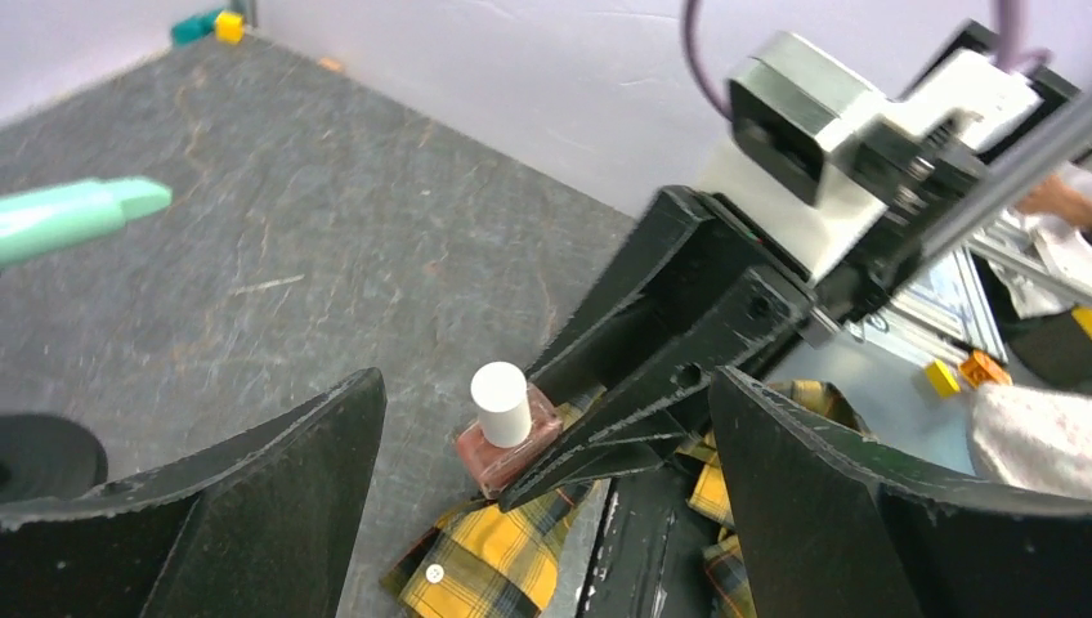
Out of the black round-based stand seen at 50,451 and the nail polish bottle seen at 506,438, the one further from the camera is the black round-based stand.
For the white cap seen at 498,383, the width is 1.4cm.
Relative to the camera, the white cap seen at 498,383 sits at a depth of 15.8cm.
